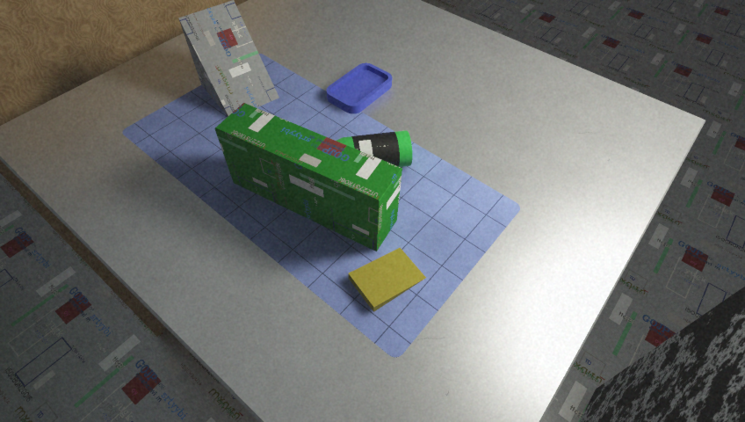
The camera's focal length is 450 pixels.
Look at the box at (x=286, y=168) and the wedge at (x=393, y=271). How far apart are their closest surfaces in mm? Around 9 mm.
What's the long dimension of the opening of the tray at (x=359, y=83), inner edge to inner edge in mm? Around 80 mm.
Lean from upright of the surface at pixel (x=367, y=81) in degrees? Around 90 degrees.
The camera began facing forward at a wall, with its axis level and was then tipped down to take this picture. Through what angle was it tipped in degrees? Around 53 degrees.
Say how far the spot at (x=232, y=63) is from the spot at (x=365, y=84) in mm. Around 179 mm.
